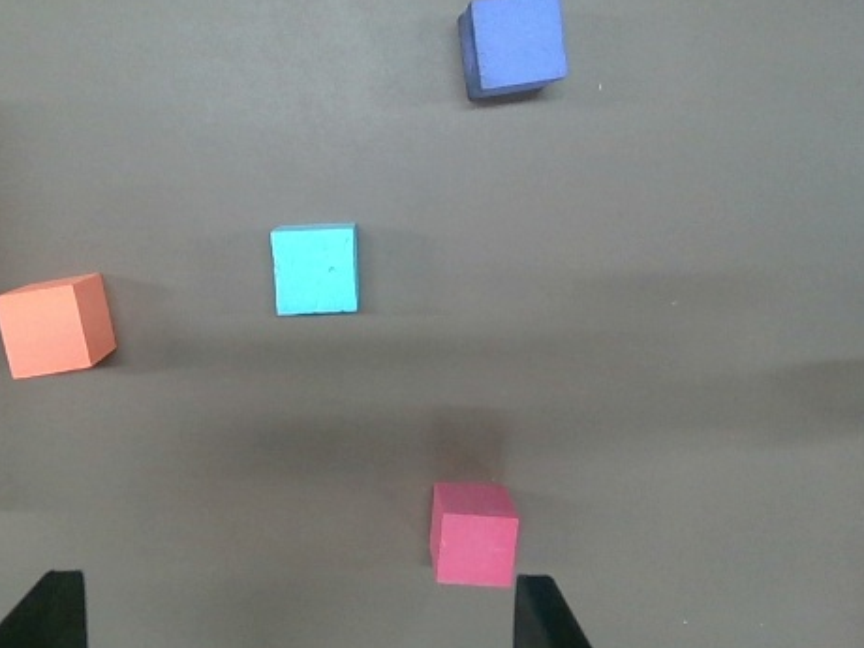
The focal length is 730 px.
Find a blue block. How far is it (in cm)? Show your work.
Position in the image: (513, 34)
Opposite edges: (462, 51), (562, 35)
Size in pixels = √((562 − 462)² + (51 − 35)²) = 101 px
Actual size ≈ 6.8 cm
Depth = focal length × actual size ÷ size in pixels = 730 × 6.8 ÷ 101 = 49.1 cm
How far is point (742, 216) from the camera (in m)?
0.563
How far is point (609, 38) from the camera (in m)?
0.538
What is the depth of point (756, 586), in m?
0.625
